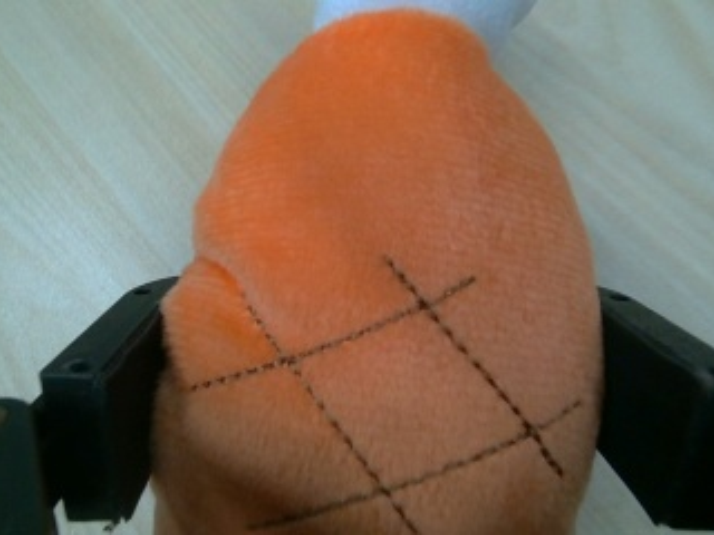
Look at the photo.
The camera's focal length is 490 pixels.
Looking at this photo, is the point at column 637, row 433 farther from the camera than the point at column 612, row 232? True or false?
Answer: False
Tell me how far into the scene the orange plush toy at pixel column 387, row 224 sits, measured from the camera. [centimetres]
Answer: 6.0
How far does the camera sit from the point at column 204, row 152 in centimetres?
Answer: 13.1
